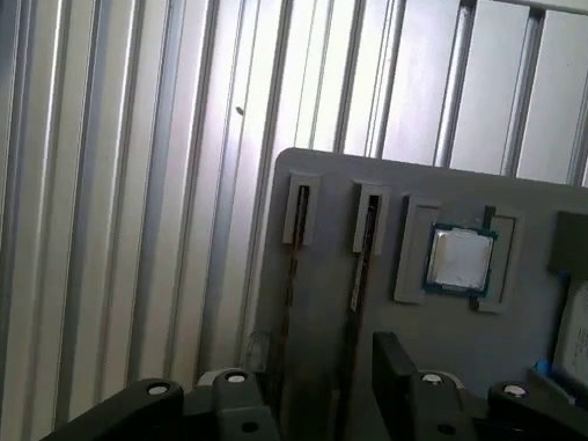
Tell me the distance from the viewpoint to the ram at (358, 285). Give it in centimeters. It may not be in the frame, in which case answer not visible. Answer: 25.1 centimetres, roughly.
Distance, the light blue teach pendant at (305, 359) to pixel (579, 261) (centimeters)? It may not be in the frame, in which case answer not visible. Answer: not visible
